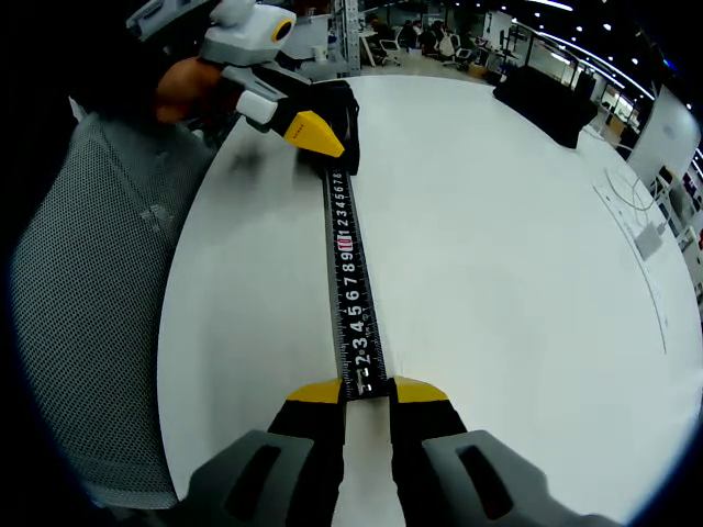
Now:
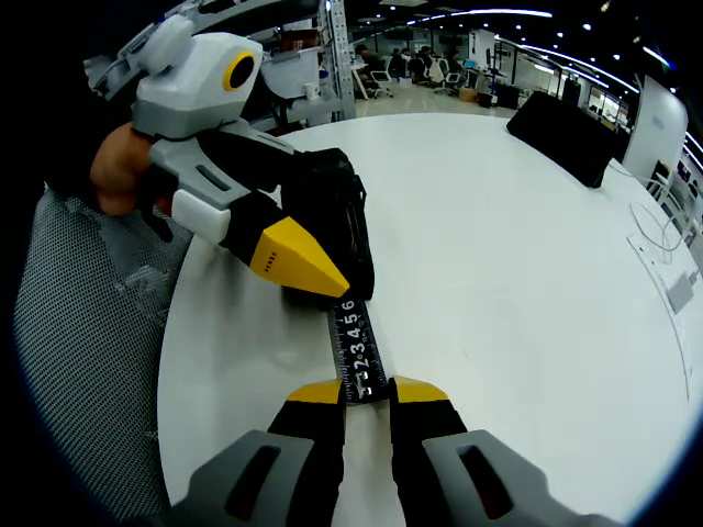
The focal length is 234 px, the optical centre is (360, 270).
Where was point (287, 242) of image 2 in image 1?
[311, 119]
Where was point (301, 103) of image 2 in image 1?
[309, 64]
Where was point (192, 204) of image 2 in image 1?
[254, 98]
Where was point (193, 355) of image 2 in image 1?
[217, 219]
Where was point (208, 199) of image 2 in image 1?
[265, 96]
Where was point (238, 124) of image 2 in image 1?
[272, 64]
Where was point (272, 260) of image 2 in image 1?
[300, 130]
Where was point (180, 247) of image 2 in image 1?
[206, 161]
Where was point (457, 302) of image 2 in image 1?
[421, 181]
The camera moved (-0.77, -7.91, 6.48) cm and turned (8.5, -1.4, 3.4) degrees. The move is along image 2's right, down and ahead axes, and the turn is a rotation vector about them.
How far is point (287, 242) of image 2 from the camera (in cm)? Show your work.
In image 1: (311, 119)
Lens distortion: too large to triangulate
Depth: about 10.4 cm
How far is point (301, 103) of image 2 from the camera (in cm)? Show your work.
In image 1: (309, 64)
Lens distortion: too large to triangulate
Depth: about 80.1 cm
